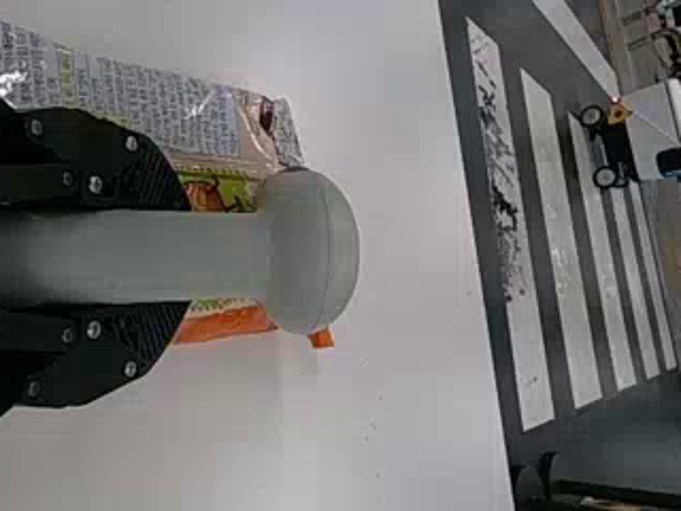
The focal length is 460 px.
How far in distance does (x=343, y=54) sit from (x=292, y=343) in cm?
27.5

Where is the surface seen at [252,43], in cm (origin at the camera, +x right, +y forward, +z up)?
(-6.8, 35.3, 16.3)

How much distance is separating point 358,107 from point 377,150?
43 millimetres

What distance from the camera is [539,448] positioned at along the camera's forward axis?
2.298m

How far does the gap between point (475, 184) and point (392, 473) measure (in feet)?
6.953

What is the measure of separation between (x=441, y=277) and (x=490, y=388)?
141 mm

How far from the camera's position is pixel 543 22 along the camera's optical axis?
3.849m

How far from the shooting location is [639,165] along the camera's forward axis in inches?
149.19

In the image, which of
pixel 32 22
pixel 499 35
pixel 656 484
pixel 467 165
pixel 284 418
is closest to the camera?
pixel 32 22

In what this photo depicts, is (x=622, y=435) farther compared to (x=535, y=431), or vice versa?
(x=622, y=435)

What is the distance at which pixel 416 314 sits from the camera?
435 mm

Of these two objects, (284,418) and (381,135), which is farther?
(381,135)

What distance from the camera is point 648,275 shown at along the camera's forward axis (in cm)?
493.2

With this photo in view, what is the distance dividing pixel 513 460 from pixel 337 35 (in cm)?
215.1

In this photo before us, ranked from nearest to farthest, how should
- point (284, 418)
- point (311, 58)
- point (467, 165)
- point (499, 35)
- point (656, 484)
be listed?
point (284, 418) < point (311, 58) < point (467, 165) < point (499, 35) < point (656, 484)

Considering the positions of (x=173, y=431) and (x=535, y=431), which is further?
(x=535, y=431)

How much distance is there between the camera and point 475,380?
490 mm

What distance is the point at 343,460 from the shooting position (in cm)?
33.5

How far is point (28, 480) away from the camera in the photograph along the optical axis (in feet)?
0.665

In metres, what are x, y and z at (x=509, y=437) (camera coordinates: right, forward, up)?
(0.766, 2.102, -0.826)

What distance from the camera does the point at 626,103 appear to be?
3.837m

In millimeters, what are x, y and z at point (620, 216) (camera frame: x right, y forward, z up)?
(2724, 4518, 384)

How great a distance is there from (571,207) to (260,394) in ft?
11.794
